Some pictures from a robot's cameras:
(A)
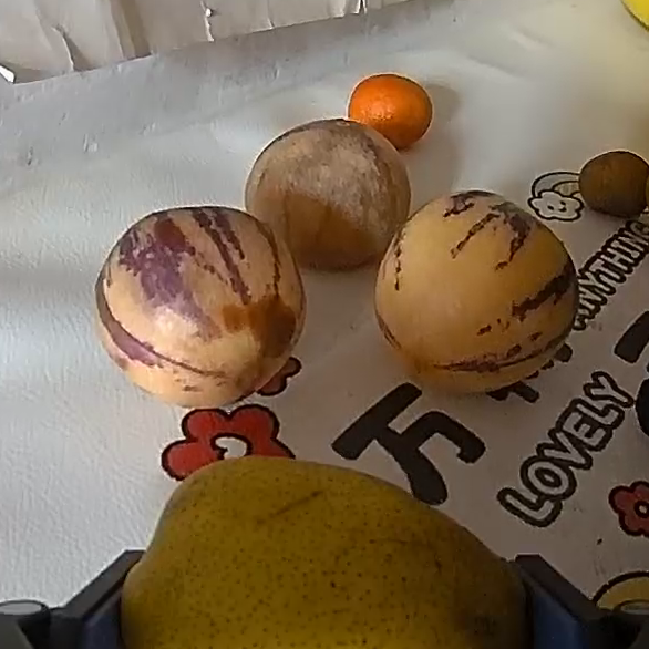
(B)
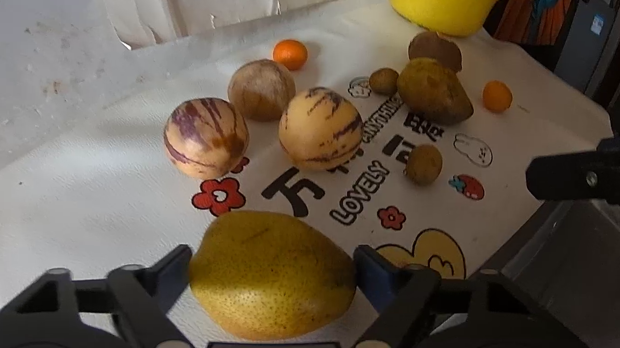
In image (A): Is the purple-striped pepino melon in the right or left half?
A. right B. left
A
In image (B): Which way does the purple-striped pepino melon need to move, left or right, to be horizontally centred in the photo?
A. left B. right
B
